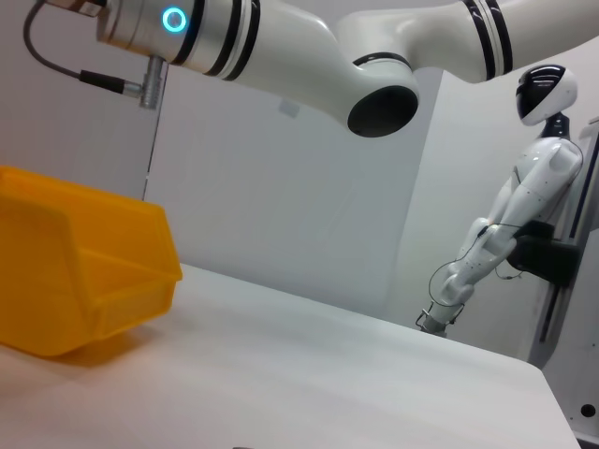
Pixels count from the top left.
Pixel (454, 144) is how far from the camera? 2.323 m
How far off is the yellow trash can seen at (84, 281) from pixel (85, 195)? 0.158 m
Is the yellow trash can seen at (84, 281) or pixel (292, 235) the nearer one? The yellow trash can seen at (84, 281)
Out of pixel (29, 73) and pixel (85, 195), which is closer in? Pixel (85, 195)
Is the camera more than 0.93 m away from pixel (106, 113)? No
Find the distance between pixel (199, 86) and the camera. 0.845 m
